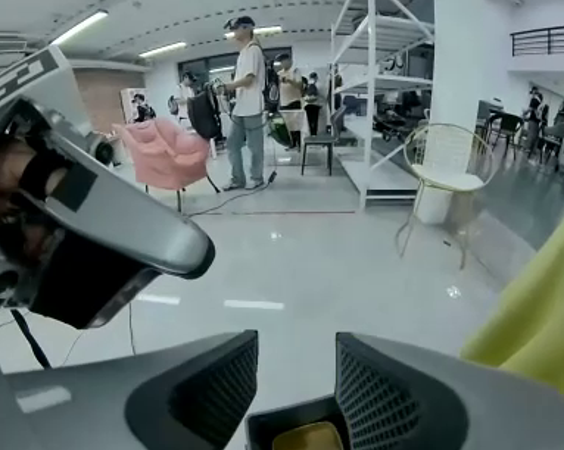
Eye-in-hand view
<question>Find the depth of the surface at <251, 243>. Answer in meters. No need to be exact.</question>
<answer>roughly 1.5 meters</answer>
<question>For this image, is the camera closer to the surface at <265, 253> or not, when compared with the surface at <463, 296>? Reply YES or NO.</question>
<answer>NO</answer>
<question>What is the true 3D distance from the surface at <228, 306> to the surface at <463, 296>, in meters? No need to be exact.</question>
<answer>roughly 1.2 meters</answer>
<question>From this vantage point, how far off is the surface at <298, 168>, in meters? No need to be exact.</question>
<answer>roughly 2.9 meters</answer>
<question>what depth is the surface at <270, 359> at
Answer in meters. No need to be exact.</question>
<answer>roughly 0.8 meters</answer>
